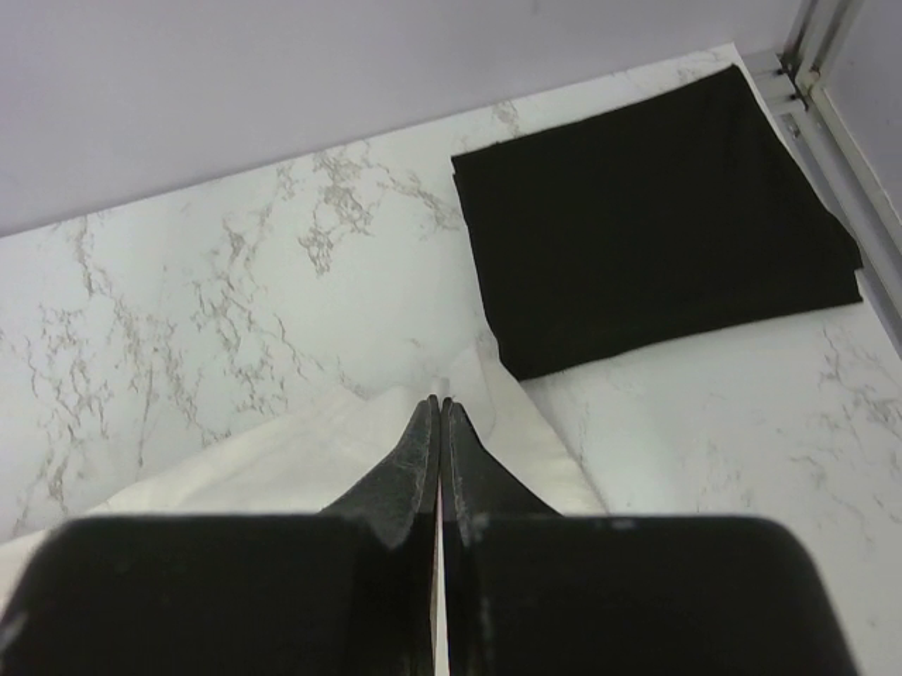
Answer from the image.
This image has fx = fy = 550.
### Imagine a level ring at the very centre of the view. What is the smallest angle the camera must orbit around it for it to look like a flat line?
62 degrees.

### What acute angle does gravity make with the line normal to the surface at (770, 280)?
2 degrees.

